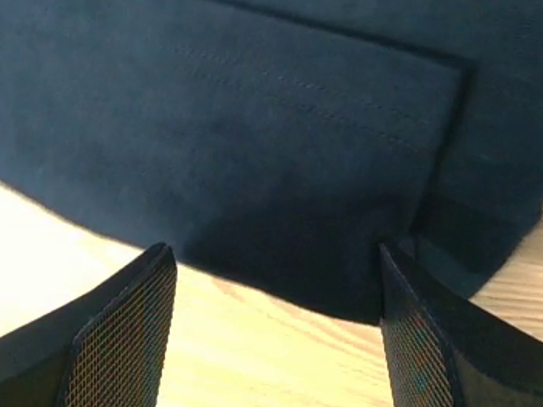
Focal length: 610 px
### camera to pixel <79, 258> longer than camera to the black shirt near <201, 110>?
yes

